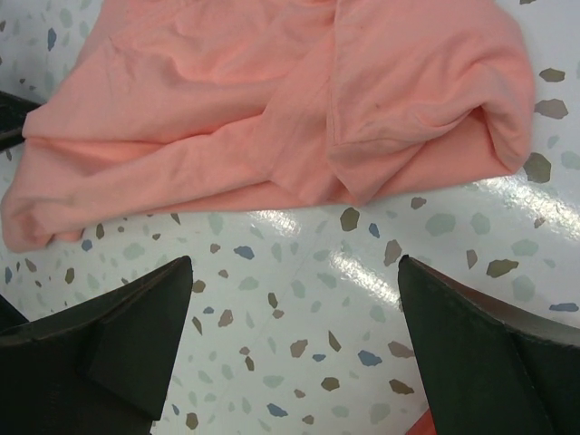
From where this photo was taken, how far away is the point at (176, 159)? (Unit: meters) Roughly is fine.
It's about 0.27 m away.
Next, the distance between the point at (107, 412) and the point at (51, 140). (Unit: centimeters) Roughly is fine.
Approximately 30 cm.
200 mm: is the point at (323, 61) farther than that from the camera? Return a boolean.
True
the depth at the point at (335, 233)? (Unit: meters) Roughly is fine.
Depth: 0.28 m.
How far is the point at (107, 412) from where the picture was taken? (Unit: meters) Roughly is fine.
Maybe 0.08 m.
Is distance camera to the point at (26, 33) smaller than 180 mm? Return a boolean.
False
